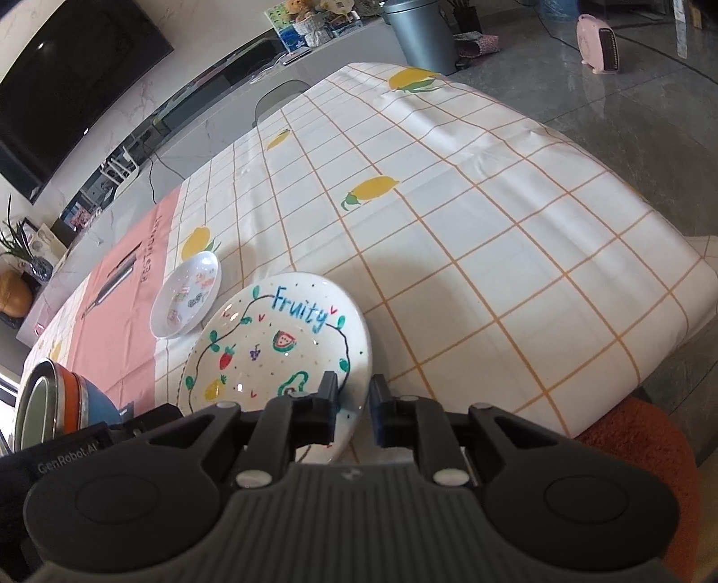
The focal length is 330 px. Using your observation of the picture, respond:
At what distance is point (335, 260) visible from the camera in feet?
0.790

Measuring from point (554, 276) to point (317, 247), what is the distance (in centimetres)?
16.9

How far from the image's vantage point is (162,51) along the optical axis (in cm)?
100.8

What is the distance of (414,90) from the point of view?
0.336 meters

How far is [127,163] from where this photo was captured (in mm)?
1356

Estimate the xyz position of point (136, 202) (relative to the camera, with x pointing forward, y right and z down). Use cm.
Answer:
(137.0, -108.0, -49.7)

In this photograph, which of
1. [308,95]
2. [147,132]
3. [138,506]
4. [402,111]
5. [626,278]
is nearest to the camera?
[138,506]

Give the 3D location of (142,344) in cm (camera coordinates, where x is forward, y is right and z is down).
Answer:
(30.2, -22.1, 4.4)

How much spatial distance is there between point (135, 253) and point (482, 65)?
1.481 m

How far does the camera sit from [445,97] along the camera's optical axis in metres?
0.311

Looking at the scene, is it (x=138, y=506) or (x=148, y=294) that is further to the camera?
(x=148, y=294)

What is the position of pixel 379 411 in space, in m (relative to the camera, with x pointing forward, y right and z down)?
(0.096, 0.008, 0.032)

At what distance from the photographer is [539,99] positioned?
86.5 centimetres

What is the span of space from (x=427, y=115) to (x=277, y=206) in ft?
0.580

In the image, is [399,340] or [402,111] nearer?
[399,340]

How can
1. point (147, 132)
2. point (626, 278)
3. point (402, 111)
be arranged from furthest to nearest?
1. point (147, 132)
2. point (402, 111)
3. point (626, 278)

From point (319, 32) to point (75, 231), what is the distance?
179.8 centimetres

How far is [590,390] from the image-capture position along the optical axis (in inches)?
4.98

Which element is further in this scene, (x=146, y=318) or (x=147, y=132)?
(x=147, y=132)

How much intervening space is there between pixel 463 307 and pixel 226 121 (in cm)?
149.6

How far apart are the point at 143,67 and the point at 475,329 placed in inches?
67.86

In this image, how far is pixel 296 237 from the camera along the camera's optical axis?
10.87 inches

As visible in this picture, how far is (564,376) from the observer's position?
0.136m
